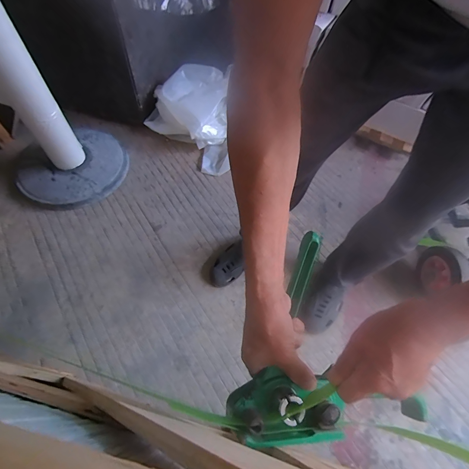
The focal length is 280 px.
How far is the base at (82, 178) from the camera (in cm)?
112.9
